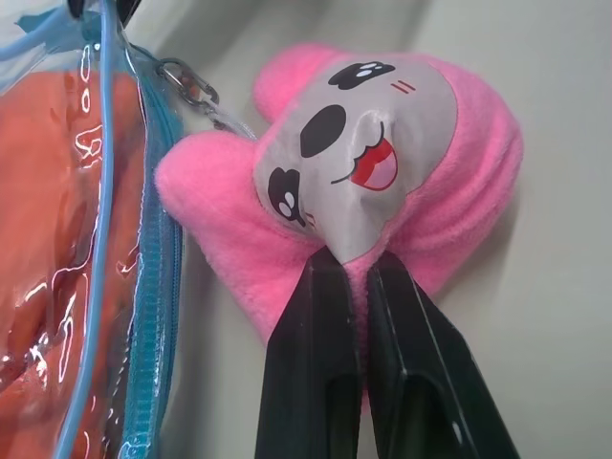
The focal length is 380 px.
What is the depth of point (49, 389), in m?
0.101
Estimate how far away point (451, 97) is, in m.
0.089
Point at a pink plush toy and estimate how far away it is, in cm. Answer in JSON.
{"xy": [387, 152], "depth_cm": 7.9}
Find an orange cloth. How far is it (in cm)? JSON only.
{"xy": [60, 272], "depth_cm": 11.4}
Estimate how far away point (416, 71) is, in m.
0.090
